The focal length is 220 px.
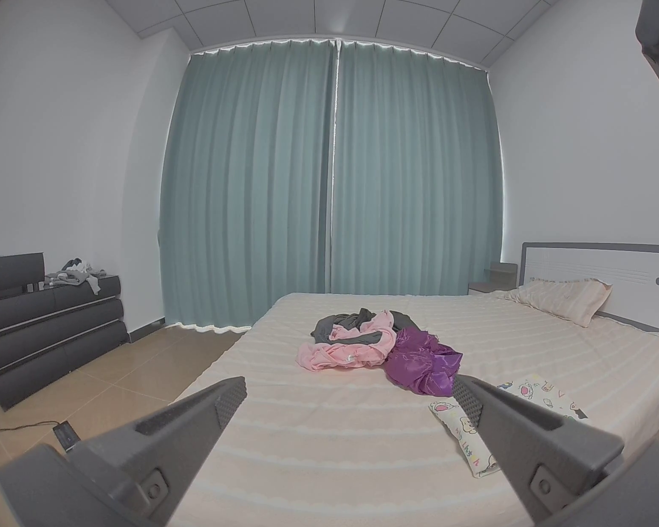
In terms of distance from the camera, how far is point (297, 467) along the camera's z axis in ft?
0.852

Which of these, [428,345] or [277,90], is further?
[277,90]

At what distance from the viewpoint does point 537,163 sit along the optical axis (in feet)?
4.226

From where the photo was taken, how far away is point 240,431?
330 mm

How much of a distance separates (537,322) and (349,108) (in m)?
2.096

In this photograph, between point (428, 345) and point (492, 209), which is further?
point (492, 209)

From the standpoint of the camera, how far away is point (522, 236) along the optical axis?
5.034 ft

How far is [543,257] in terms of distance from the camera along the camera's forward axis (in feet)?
4.213

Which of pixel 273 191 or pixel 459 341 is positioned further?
pixel 273 191

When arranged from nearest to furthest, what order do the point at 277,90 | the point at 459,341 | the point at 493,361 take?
the point at 493,361 → the point at 459,341 → the point at 277,90

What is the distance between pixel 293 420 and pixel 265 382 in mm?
159

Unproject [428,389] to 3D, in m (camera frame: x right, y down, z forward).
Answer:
(0.227, 0.293, 0.436)

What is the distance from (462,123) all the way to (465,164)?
1.461 ft

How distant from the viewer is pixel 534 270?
1372mm

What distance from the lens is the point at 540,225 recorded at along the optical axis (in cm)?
132.3

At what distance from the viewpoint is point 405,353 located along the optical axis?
0.511 m

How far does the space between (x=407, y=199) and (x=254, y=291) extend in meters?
1.519

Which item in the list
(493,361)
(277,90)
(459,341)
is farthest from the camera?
(277,90)

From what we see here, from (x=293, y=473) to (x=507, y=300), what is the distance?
5.502 feet

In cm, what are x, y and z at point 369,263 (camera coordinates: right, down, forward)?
(33.2, -0.1, 182.3)

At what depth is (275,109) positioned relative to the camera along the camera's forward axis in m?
1.719

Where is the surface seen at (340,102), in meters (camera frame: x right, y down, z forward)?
(0.078, -1.436, 1.714)

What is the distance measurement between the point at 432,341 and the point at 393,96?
2152 millimetres
